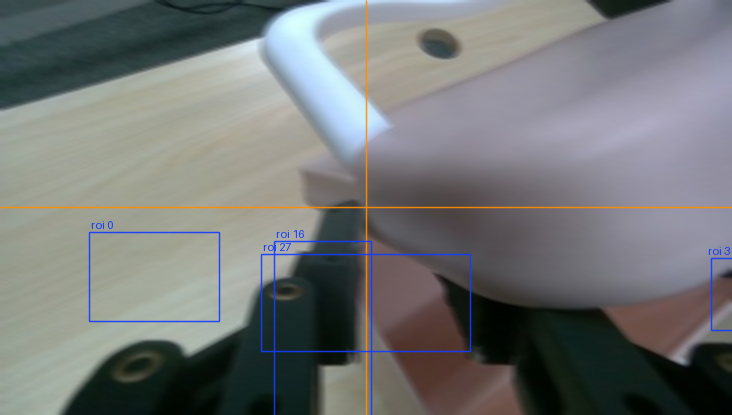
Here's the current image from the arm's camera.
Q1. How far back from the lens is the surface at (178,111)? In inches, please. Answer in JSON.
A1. {"estimate_in": 13.8}

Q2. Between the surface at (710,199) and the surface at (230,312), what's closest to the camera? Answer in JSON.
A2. {"estimate": "surface at (710,199)"}

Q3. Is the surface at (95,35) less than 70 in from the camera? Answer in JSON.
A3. {"estimate": true}

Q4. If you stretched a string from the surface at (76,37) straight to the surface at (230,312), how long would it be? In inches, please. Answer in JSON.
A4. {"estimate_in": 51.3}

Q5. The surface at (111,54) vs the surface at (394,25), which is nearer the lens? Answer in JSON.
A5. {"estimate": "surface at (394,25)"}

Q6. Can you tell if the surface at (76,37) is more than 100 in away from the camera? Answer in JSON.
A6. {"estimate": false}

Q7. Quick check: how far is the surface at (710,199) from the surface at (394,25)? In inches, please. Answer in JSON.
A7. {"estimate_in": 17.2}

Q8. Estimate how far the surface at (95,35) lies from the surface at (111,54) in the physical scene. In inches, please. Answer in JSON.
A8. {"estimate_in": 3.5}

